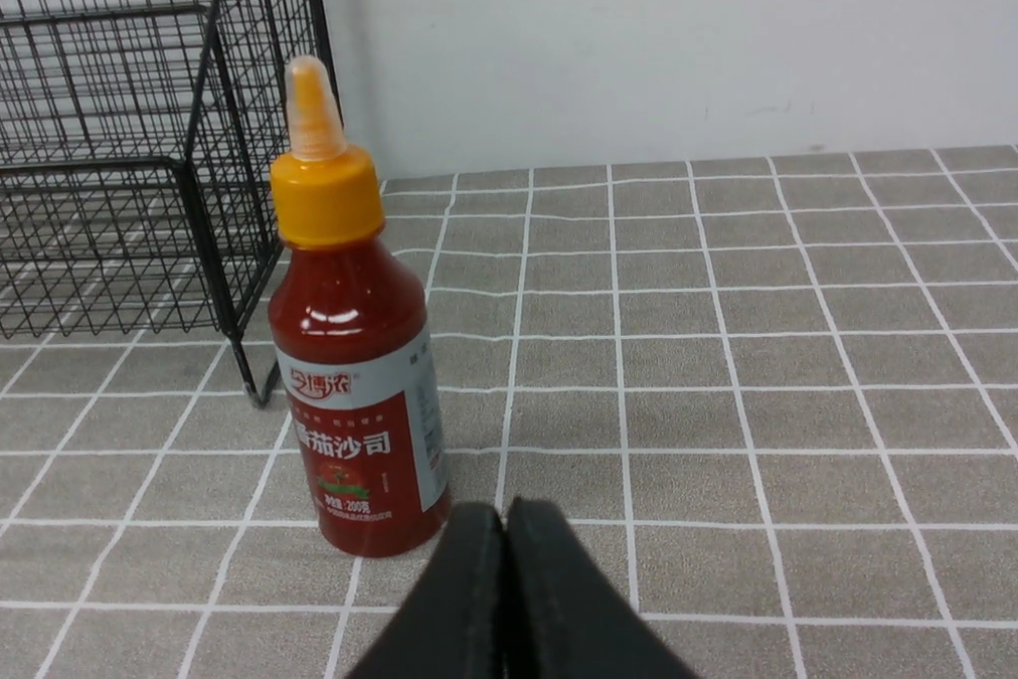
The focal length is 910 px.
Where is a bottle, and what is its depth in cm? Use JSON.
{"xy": [349, 310], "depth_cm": 27.6}
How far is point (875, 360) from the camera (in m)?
0.395
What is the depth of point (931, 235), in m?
0.475
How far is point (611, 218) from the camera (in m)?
0.526
